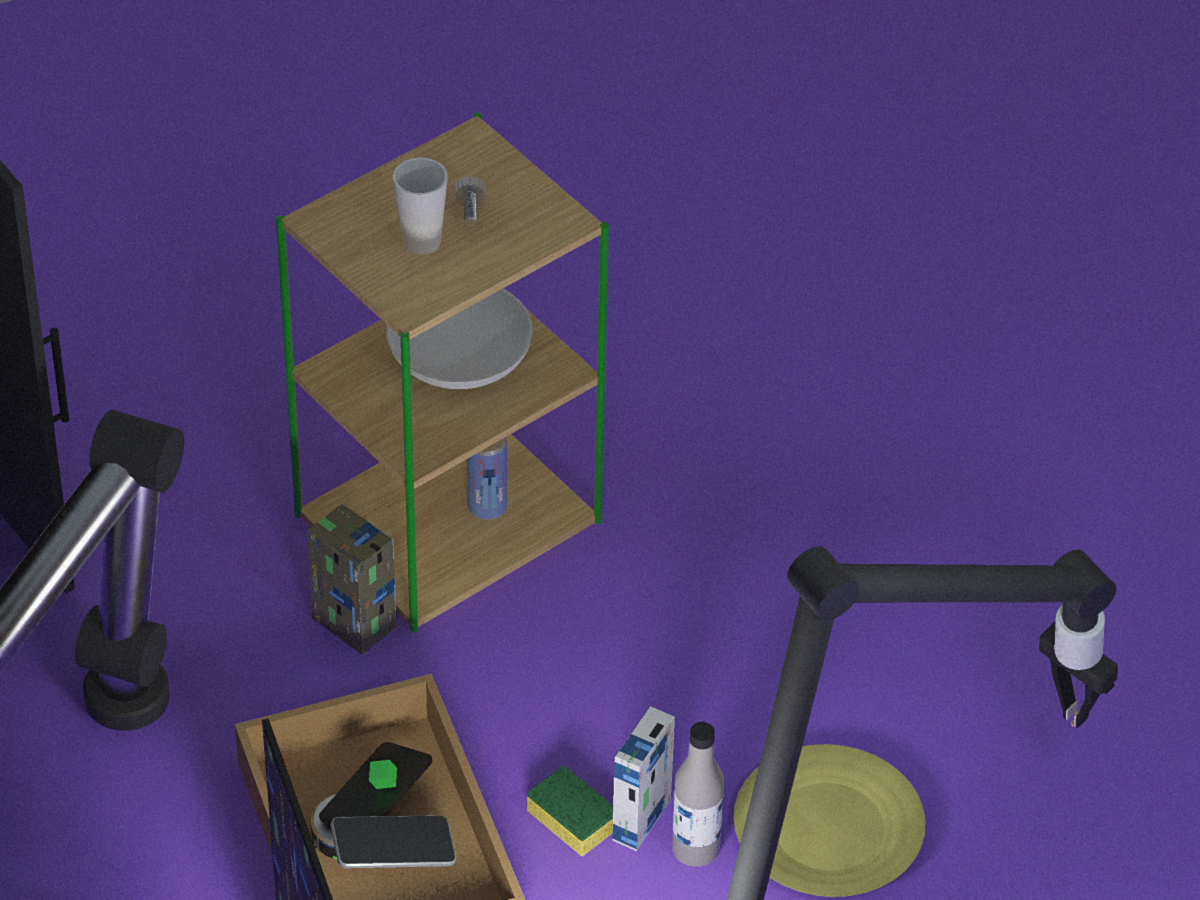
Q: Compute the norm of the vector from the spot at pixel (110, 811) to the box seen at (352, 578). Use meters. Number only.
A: 0.43
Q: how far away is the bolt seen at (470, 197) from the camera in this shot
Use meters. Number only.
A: 4.75
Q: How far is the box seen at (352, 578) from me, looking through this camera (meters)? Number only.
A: 4.90
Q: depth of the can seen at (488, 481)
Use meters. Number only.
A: 5.08
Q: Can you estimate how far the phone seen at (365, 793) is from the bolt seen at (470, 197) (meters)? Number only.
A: 0.75
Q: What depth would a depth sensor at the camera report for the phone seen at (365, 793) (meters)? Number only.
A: 4.77
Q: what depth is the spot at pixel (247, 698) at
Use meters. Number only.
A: 4.94
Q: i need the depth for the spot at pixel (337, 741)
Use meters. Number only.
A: 4.89
